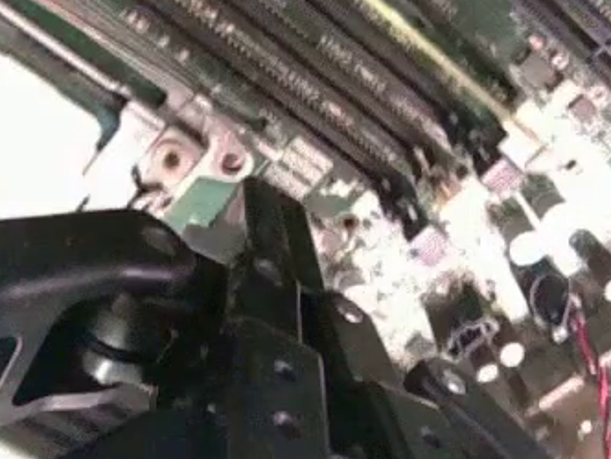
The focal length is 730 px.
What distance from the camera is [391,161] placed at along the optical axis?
0.17 meters

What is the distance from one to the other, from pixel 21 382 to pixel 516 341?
13.3cm

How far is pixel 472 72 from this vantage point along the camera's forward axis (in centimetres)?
15.9

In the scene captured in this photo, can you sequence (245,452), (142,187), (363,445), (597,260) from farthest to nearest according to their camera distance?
(597,260), (142,187), (363,445), (245,452)

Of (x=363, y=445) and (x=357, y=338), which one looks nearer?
(x=363, y=445)

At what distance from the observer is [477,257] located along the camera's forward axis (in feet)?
0.62

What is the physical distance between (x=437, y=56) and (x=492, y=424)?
80 millimetres

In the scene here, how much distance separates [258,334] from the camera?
97 mm

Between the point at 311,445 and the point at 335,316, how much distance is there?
43 mm

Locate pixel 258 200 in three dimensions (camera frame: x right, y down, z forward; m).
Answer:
(-0.010, -0.006, 0.149)

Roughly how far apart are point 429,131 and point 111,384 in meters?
0.09

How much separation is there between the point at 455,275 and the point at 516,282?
1.6cm

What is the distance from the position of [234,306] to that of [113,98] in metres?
0.07

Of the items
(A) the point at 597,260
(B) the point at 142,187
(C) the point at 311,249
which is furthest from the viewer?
(A) the point at 597,260

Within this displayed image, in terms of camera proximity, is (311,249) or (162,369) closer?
(162,369)

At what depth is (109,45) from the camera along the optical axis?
0.15 meters

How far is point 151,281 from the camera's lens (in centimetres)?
10.3

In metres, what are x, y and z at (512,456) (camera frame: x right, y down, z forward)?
(0.029, 0.032, 0.106)

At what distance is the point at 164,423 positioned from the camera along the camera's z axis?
82 mm

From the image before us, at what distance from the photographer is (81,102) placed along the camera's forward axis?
15.5 centimetres

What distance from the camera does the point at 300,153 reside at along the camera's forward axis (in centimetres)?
17.1

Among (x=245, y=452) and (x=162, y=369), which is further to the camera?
(x=162, y=369)

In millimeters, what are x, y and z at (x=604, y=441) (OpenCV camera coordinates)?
(75, 54, 192)
